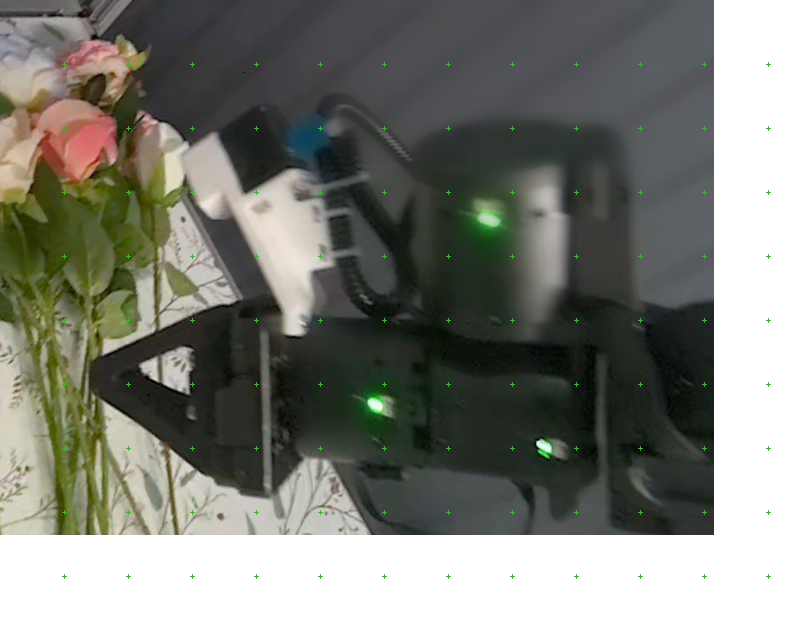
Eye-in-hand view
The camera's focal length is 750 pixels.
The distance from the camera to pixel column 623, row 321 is 27.9 centimetres.
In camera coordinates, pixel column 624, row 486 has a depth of 28.0 centimetres.
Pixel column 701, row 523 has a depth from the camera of 27.3 centimetres.
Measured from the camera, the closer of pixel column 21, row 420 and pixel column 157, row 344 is pixel column 157, row 344.
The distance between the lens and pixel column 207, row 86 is 78.3 centimetres.
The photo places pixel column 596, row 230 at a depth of 27.1 centimetres.
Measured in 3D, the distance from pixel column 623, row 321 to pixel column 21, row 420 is 38.8 centimetres.
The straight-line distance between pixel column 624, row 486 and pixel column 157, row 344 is 18.1 centimetres.
